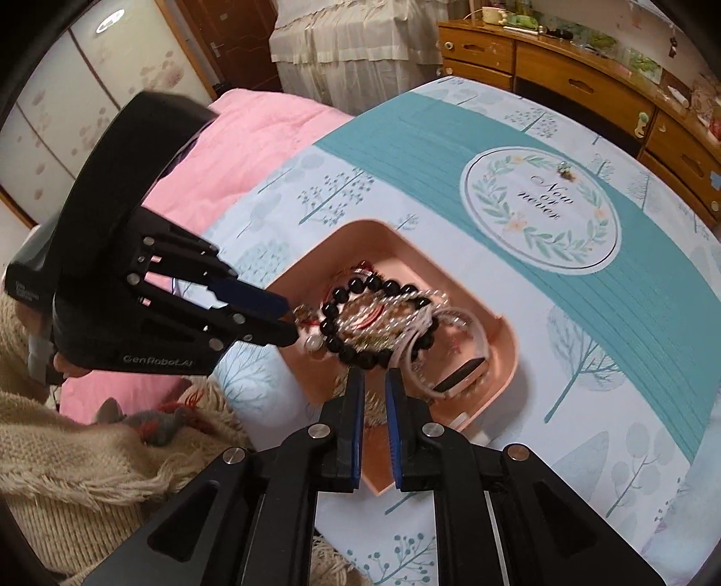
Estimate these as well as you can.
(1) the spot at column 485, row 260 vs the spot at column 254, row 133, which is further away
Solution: the spot at column 254, row 133
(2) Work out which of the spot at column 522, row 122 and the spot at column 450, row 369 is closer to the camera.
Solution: the spot at column 450, row 369
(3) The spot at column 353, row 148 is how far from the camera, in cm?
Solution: 35cm
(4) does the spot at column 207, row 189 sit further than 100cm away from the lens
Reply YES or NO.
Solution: NO
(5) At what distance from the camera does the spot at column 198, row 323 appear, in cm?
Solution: 12cm
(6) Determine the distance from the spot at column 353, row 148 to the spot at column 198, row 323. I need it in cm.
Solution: 34cm
